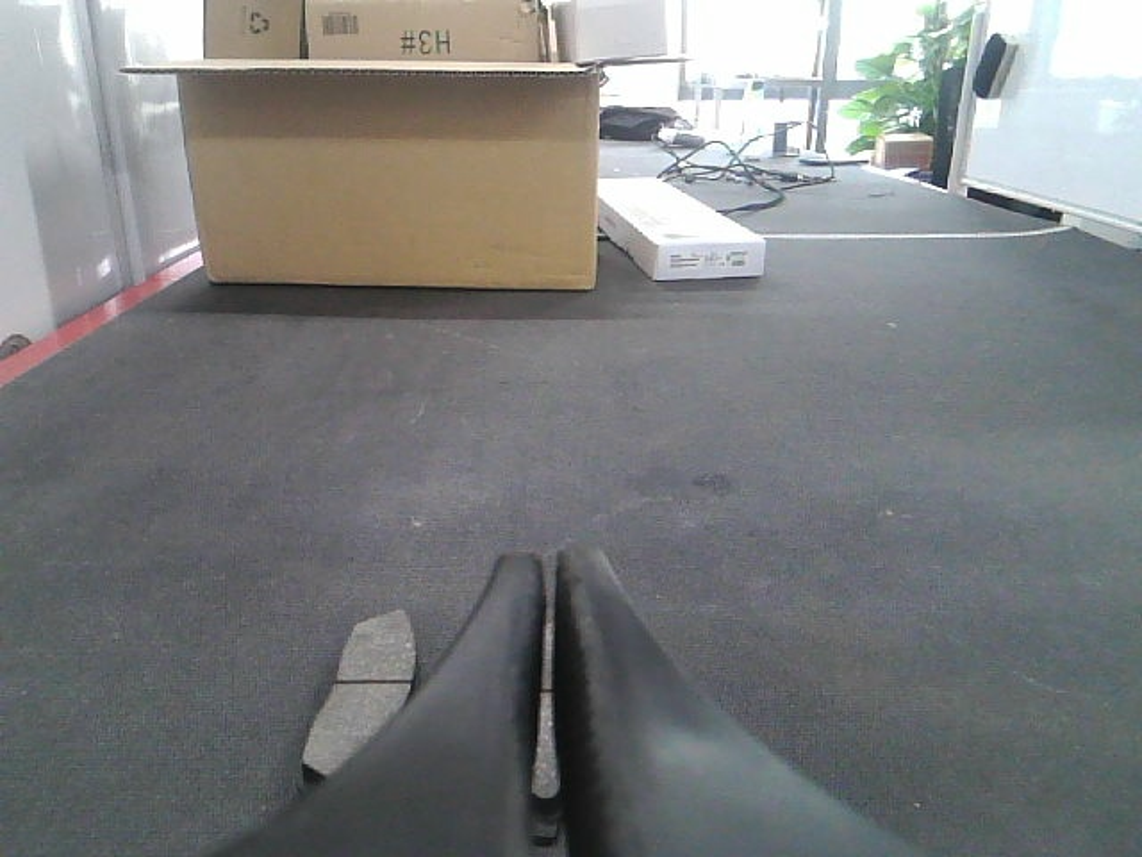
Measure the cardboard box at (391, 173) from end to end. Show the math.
True span ≈ 44.1 cm
Endpoints: (191, 170), (595, 177)
Span in the image = sqrt((595 - 191)^2 + (177 - 170)^2) = 404 px
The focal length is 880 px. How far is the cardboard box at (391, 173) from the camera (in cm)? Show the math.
Depth = focal length * true span / span in the image = 880 * 44.1 / 404 = 96.1 cm
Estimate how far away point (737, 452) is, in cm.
60.0
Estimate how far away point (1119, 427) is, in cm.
64.3
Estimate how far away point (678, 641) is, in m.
0.405
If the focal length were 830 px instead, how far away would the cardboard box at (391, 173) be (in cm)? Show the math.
Depth = focal length * true span / span in the image = 830 * 44.1 / 404 = 90.6 cm
